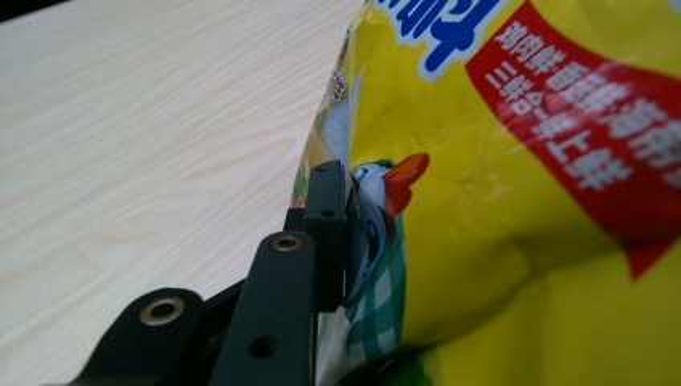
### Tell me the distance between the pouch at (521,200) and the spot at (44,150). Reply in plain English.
Close to 29.4 cm.

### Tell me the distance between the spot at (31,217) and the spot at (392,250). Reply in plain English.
Close to 23.0 cm.

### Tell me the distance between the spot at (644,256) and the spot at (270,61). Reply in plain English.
Close to 28.0 cm.

